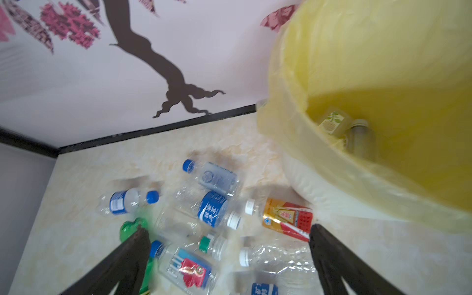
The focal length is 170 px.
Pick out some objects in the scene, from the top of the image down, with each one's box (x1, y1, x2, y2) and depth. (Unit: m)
clear plastic bottle: [346, 119, 376, 162]; 0.368 m
clear plastic bottle: [183, 159, 240, 197]; 0.385 m
clear plastic bottle: [177, 187, 240, 230]; 0.352 m
clear plastic bottle: [97, 188, 159, 215]; 0.422 m
clear plastic bottle: [245, 197, 313, 242]; 0.317 m
clear plastic bottle: [155, 208, 227, 261]; 0.408 m
clear plastic bottle: [239, 239, 316, 273]; 0.345 m
clear plastic bottle: [150, 240, 217, 295]; 0.326 m

